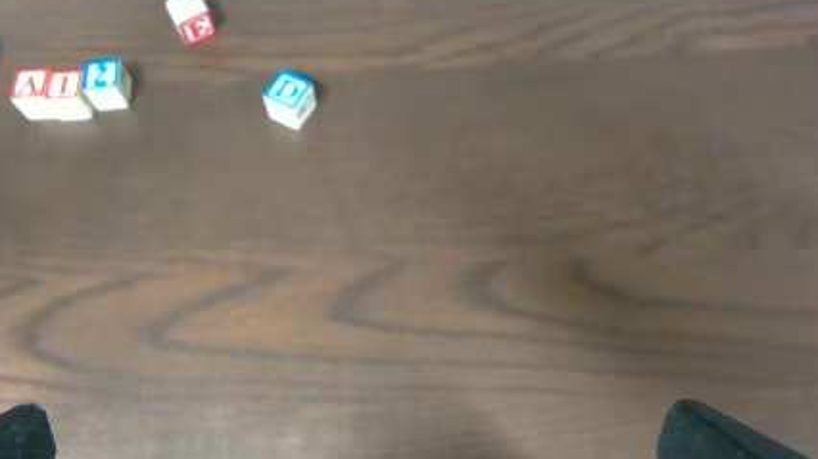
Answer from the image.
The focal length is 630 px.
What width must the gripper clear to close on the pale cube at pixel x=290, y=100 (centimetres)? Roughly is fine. 4 centimetres
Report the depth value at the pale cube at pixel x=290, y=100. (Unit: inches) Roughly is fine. 19 inches
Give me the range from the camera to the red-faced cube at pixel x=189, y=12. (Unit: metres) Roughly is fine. 0.54 metres
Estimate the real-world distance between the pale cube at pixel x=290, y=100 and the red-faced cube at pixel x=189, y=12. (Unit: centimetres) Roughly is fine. 14 centimetres
